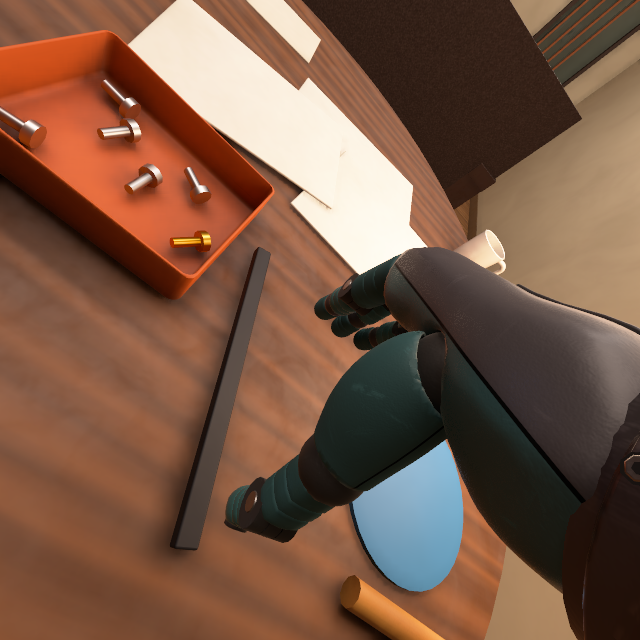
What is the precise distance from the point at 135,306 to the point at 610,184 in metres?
2.944

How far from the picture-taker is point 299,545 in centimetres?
30.9

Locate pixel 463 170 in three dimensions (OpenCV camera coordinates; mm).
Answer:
(760, -792, 1785)

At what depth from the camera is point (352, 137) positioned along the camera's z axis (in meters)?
0.689

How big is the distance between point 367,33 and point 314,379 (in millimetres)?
1788

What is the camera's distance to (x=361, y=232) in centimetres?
56.6

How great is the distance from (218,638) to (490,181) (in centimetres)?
204.6

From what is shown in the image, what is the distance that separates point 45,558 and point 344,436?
243 mm

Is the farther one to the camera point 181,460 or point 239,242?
point 239,242

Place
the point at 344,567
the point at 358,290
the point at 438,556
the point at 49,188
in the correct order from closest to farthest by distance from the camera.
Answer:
1. the point at 358,290
2. the point at 49,188
3. the point at 344,567
4. the point at 438,556

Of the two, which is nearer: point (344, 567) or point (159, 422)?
point (159, 422)

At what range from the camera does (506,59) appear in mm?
1435

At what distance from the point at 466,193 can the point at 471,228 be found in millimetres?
1527

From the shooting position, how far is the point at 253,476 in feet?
1.006

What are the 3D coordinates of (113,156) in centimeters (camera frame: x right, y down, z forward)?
(-20.7, -16.4, 33.8)

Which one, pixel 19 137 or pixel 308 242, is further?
pixel 308 242

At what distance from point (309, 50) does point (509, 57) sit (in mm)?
1210

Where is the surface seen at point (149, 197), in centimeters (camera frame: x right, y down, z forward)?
(-17.5, -12.6, 34.6)

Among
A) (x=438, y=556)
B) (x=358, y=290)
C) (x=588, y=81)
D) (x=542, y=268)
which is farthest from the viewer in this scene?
(x=588, y=81)

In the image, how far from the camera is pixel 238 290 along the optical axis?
1.228 ft

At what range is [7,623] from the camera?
19.0cm

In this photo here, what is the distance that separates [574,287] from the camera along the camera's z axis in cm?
188.5

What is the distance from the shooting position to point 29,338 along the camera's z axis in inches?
9.62
